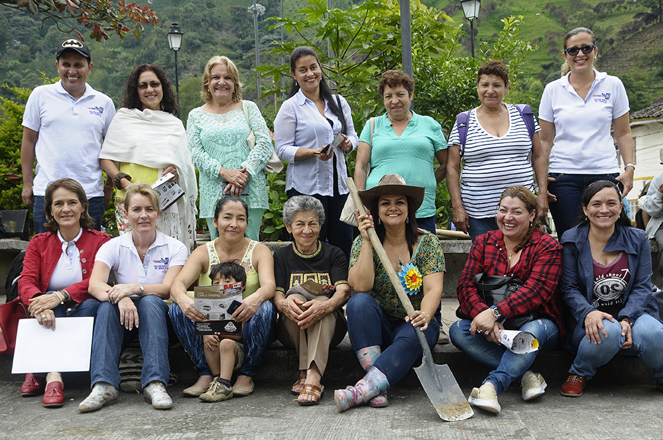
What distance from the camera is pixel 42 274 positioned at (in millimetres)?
3811

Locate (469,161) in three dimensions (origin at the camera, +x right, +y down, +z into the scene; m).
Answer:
(1.00, -0.43, 4.21)

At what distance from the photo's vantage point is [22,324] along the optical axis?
3568 millimetres

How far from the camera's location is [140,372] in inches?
146

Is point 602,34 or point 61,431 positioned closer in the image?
point 61,431

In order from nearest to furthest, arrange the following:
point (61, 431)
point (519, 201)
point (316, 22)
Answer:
point (61, 431), point (519, 201), point (316, 22)

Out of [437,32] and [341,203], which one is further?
[437,32]

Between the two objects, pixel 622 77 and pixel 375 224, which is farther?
pixel 622 77

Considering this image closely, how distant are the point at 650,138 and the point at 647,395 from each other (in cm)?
2727

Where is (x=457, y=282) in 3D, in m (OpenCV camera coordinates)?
(1.30, 0.65, 6.04)

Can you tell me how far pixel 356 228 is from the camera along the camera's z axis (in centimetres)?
649

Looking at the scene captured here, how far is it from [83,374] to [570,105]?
3.88 metres

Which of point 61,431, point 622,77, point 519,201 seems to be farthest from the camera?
point 622,77

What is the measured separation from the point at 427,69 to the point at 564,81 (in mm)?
2936

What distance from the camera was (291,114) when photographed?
4.40m

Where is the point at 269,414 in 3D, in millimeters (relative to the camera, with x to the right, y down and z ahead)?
(-344, 1081, 3229)

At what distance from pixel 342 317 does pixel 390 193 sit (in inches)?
34.1

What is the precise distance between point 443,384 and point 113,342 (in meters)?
1.99

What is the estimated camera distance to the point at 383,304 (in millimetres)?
3740

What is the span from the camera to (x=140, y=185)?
3.91 metres

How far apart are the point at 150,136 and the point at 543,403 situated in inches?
129

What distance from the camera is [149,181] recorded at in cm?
435

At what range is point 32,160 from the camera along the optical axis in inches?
177
